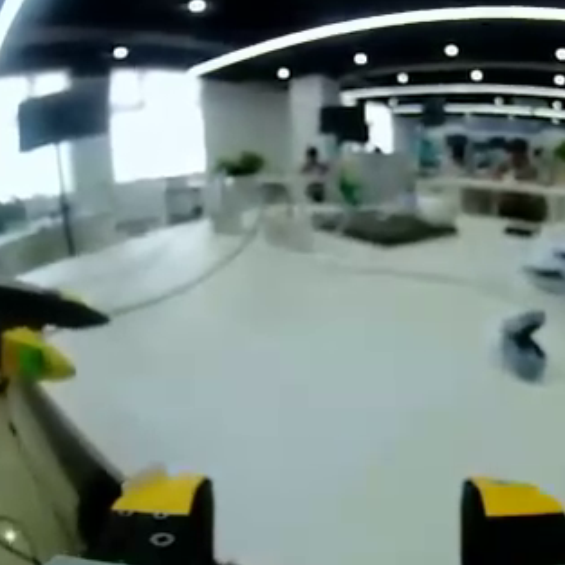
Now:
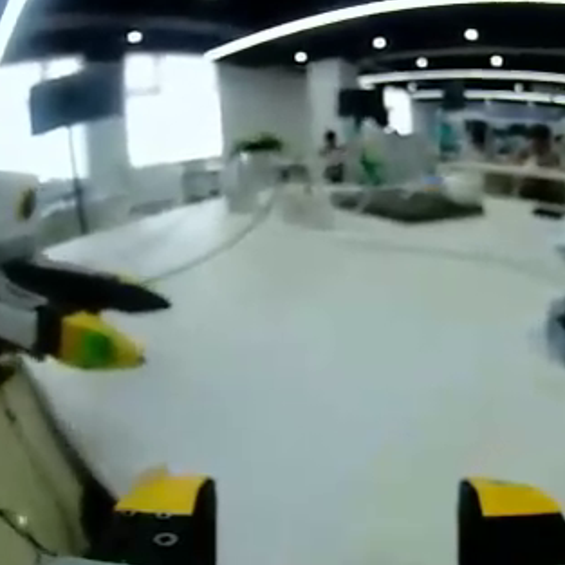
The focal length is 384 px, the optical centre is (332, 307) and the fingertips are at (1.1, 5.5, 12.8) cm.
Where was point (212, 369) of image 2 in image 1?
[207, 381]
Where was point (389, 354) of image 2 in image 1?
[362, 369]
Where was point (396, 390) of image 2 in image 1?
[369, 400]
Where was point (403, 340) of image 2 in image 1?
[375, 356]
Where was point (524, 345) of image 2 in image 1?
[482, 360]
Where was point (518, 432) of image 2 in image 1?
[472, 434]
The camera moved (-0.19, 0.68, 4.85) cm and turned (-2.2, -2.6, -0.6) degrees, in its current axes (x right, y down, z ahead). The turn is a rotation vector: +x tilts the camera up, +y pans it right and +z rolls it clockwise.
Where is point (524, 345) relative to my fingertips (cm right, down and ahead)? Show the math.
Same point in image 1: (482, 360)
Lens distortion: too large to triangulate
Estimated depth ~ 28.9 cm
Right of the camera ~ 16.0 cm
Down from the camera ~ 3.1 cm
Offset = (right, down, depth) - fingertips = (16.0, 3.1, 28.9) - (1.1, 5.5, 12.8) = (14.9, -2.4, 16.1) cm
Would closing now pinch that exact spot? no
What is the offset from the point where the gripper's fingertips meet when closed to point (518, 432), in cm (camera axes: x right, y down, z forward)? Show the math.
Same point in image 1: (472, 434)
Lens distortion: too large to triangulate
Estimated depth ~ 20.0 cm
Right of the camera ~ 11.1 cm
Down from the camera ~ 7.4 cm
Offset = (right, down, depth) - fingertips = (11.1, 7.4, 20.0) - (1.1, 5.5, 12.8) = (10.0, 1.9, 7.2) cm
Would closing now pinch that exact spot? no
